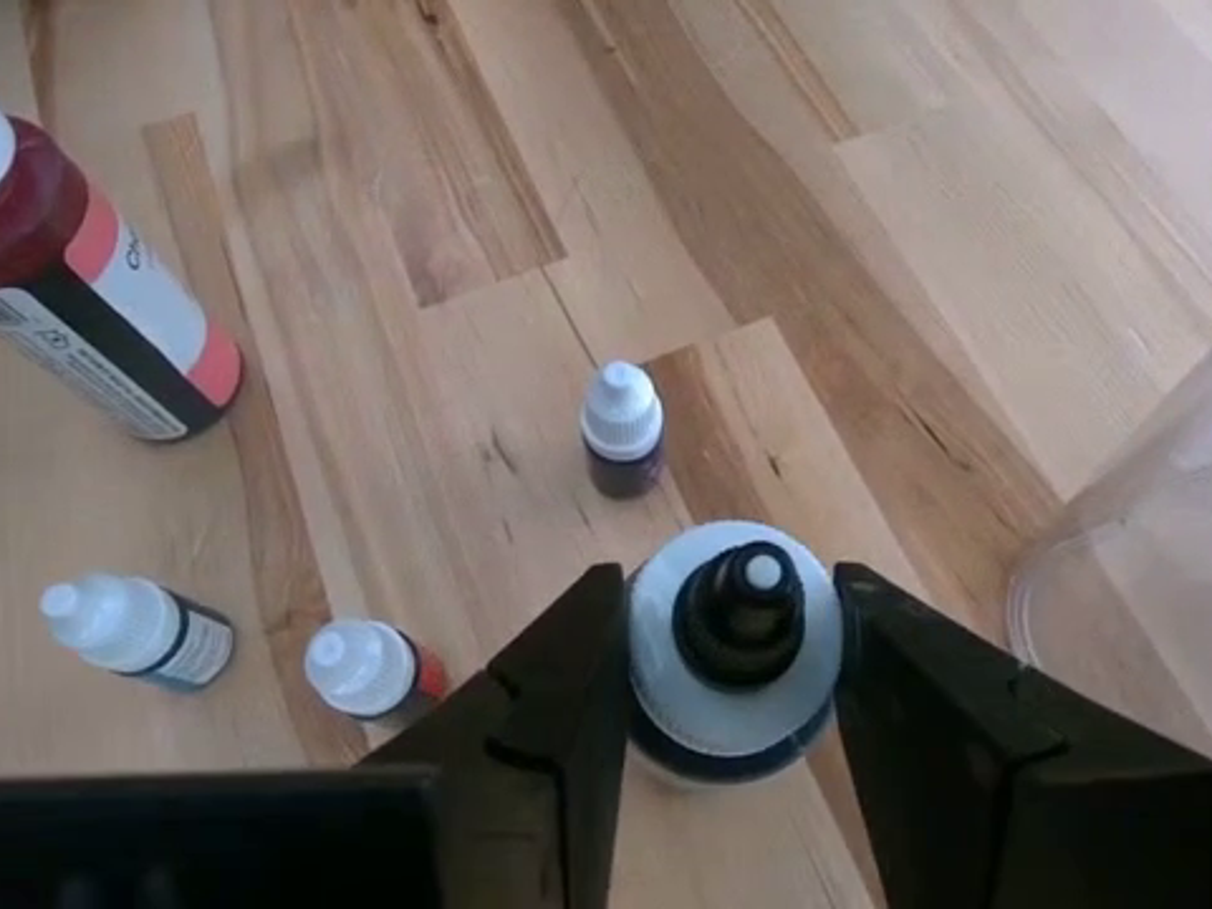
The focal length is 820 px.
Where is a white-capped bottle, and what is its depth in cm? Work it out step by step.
Pixel: (135, 629)
Edges: (118, 674), (153, 581)
Span in the image = sqrt((153 - 118)^2 + (674 - 581)^2) = 99 px
Physical span ≈ 1.8 cm
Depth = focal length * physical span / span in the image = 820 * 1.8 / 99 = 14.9 cm
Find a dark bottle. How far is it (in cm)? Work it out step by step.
Pixel: (624, 417)
Edges: (582, 430), (662, 430)
Span in the image = 662 - 582 = 80 px
Physical span ≈ 1.7 cm
Depth = focal length * physical span / span in the image = 820 * 1.7 / 80 = 17.4 cm
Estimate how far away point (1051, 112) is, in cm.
25.5
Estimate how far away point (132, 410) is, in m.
0.19
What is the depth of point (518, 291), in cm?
22.6
